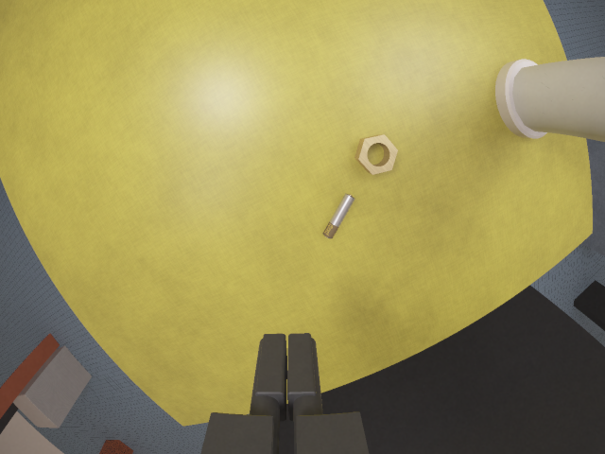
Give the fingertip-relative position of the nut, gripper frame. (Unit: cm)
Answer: Right 8.6 centimeters, then up 7.3 centimeters, then forward 14.9 centimeters
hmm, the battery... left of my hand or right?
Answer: Right
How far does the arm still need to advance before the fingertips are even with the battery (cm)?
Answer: 14.9 centimeters
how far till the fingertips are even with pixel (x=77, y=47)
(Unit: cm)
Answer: 15.6 centimeters
